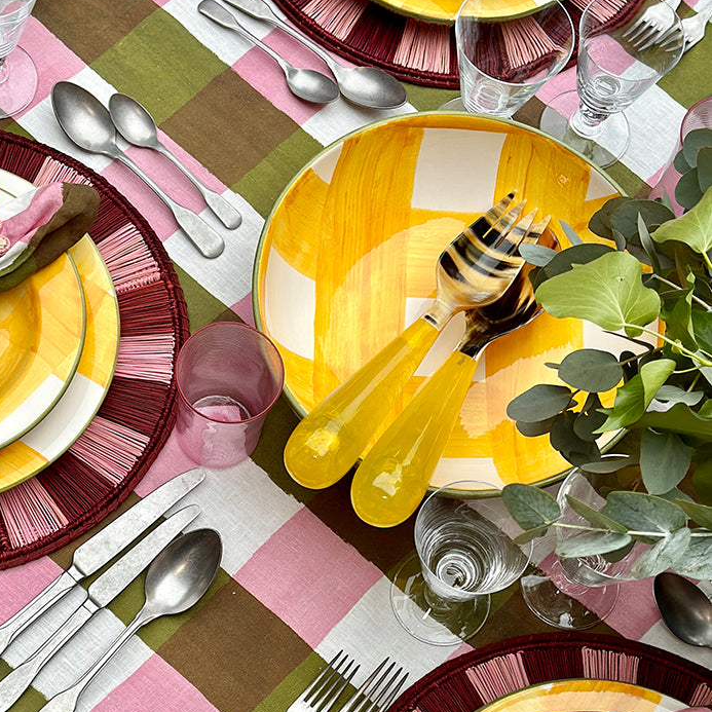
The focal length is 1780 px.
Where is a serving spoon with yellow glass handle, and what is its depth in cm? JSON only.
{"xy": [435, 409], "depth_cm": 125.3}
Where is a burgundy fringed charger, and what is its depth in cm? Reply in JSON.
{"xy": [351, 7], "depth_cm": 146.1}
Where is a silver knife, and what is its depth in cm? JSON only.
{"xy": [76, 571], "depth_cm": 127.8}
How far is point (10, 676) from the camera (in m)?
1.25
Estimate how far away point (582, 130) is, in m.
1.44
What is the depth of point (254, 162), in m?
1.41
